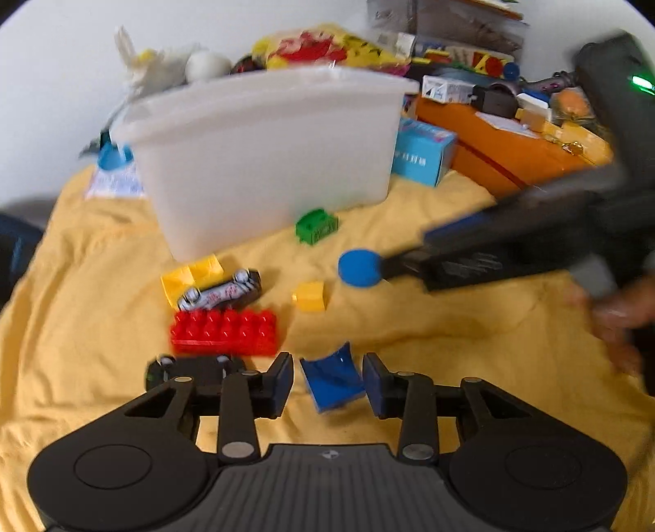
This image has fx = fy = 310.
How far off is the point at (411, 63) from whoever took this picture? Tell me briefly.
16.8 inches or so.
What's the camera depth reading for the point at (525, 144)? Tell me briefly.
Its depth is about 11.2 inches.
The point at (210, 115) and the point at (106, 217): how much farther off is the second one? Tell me briefly.
About 4.9 inches.
